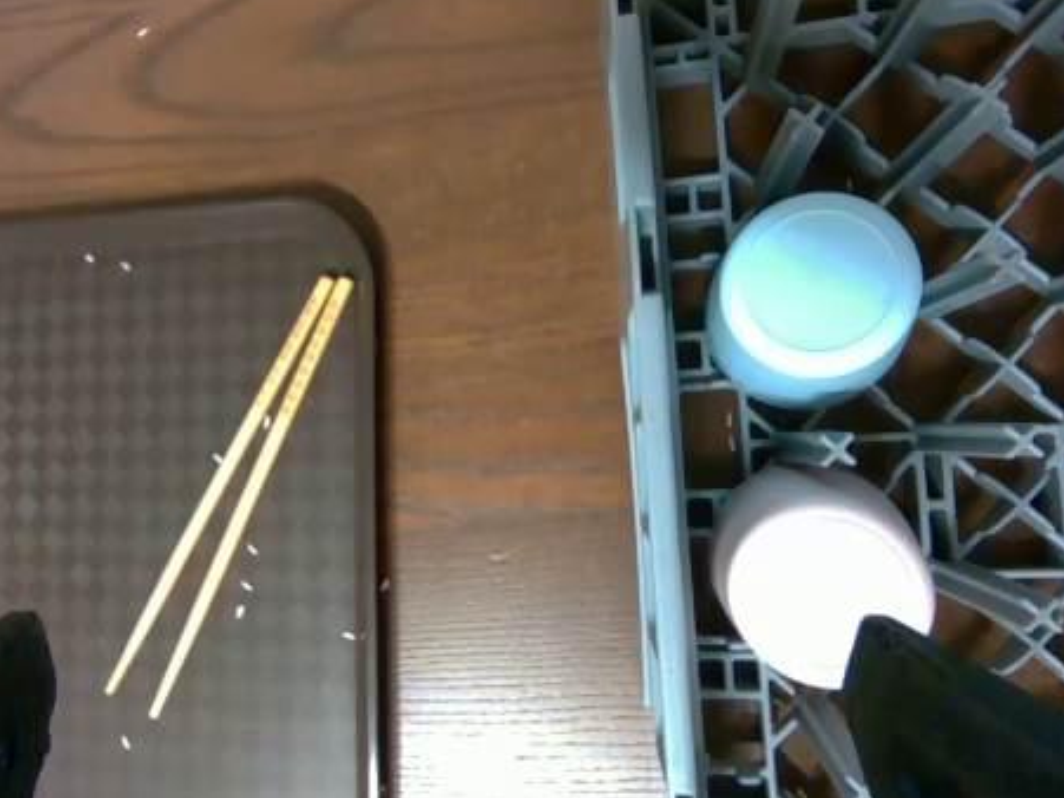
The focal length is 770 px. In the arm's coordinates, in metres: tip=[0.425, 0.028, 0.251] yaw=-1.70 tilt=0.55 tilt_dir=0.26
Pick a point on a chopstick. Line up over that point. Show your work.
Chopstick: pixel (343, 284)
Spot straight below the gripper: (591, 522)
Offset right in the image ~ -0.117 m
Offset up in the image ~ 0.112 m
Image right, in the arm's axes = (cos(yaw), sin(yaw)) = (cos(-1.70), sin(-1.70)) = (-0.129, -0.992)
Image up, in the arm's axes = (-sin(yaw), cos(yaw)) = (0.992, -0.129)
Move = offset right * image right + offset up * image up = -0.117 * (-0.129, -0.992) + 0.112 * (0.992, -0.129) = (0.126, 0.102) m
New position = tip + move = (0.425, 0.028) + (0.126, 0.102) = (0.551, 0.130) m
Distance to move = sqrt(0.126**2 + 0.102**2) = 0.162 m
Lined up already (within 0.02 m)? 0.162 >= 0.02, so no
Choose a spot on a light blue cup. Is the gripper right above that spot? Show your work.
Light blue cup: pixel (815, 293)
Spot straight below the gripper: (591, 522)
Offset right in the image ~ 0.074 m
Offset up in the image ~ 0.078 m
Image right, in the arm's axes = (cos(yaw), sin(yaw)) = (cos(-1.70), sin(-1.70)) = (-0.129, -0.992)
Image up, in the arm's axes = (-sin(yaw), cos(yaw)) = (0.992, -0.129)
Move = offset right * image right + offset up * image up = 0.074 * (-0.129, -0.992) + 0.078 * (0.992, -0.129) = (0.068, -0.083) m
New position = tip + move = (0.425, 0.028) + (0.068, -0.083) = (0.493, -0.055) m
Distance to move = sqrt(0.068**2 + (-0.083)**2) = 0.107 m
Lined up (within 0.02 m)? 0.107 >= 0.02, so no
